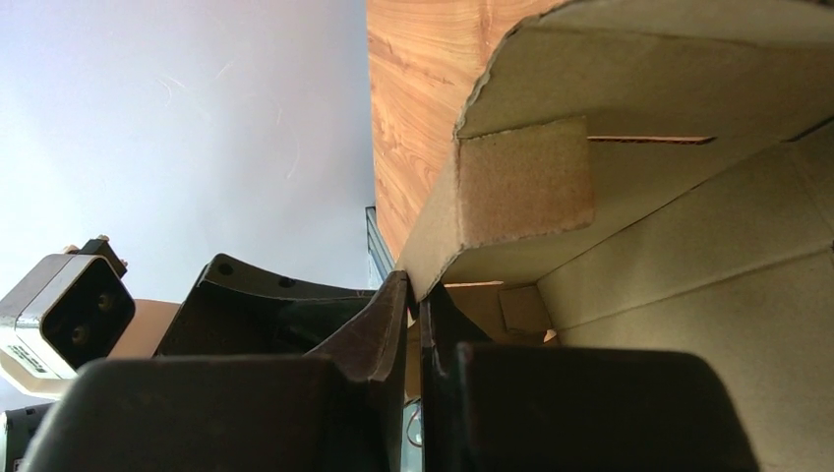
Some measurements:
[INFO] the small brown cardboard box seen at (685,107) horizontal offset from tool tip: right: 6.2 cm
